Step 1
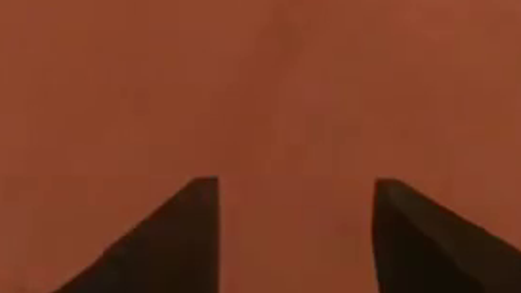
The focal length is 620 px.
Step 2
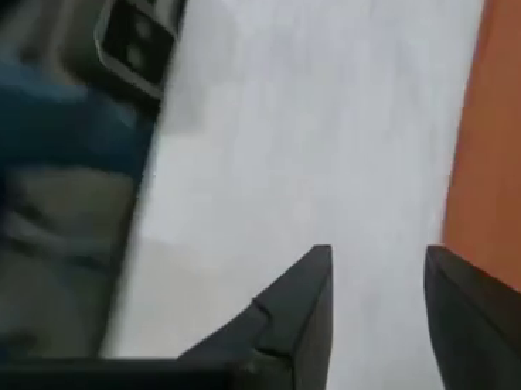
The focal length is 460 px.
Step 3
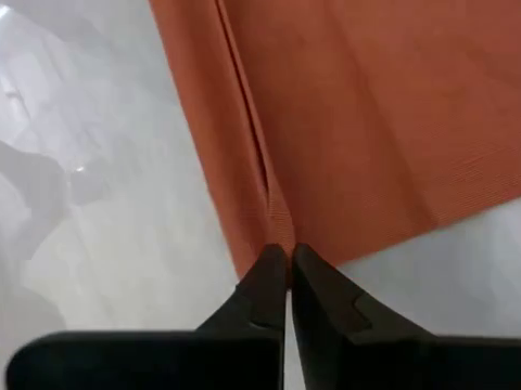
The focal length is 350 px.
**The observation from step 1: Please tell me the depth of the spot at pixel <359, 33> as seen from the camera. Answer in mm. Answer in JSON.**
{"value_mm": 118}

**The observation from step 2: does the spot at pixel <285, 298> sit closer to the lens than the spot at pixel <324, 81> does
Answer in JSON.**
{"value": true}

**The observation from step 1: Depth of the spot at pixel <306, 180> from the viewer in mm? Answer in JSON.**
{"value_mm": 121}

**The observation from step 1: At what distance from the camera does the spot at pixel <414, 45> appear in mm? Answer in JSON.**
{"value_mm": 119}

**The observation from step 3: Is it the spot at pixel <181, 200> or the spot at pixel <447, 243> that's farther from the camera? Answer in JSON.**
{"value": "spot at pixel <181, 200>"}

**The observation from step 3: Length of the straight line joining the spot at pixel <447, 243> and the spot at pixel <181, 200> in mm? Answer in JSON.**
{"value_mm": 97}

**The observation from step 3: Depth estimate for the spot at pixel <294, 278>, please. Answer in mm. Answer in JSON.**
{"value_mm": 89}

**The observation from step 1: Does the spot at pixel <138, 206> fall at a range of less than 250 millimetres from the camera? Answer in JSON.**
{"value": true}

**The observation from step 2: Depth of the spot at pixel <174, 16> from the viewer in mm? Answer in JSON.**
{"value_mm": 274}

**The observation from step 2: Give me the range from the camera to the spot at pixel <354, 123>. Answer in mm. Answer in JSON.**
{"value_mm": 195}

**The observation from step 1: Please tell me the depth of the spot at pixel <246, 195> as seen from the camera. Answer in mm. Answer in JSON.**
{"value_mm": 121}

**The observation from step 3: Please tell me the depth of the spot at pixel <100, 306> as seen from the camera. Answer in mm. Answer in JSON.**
{"value_mm": 157}

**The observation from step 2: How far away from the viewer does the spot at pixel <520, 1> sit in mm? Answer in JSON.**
{"value_mm": 172}

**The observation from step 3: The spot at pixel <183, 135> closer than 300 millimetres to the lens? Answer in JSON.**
{"value": true}

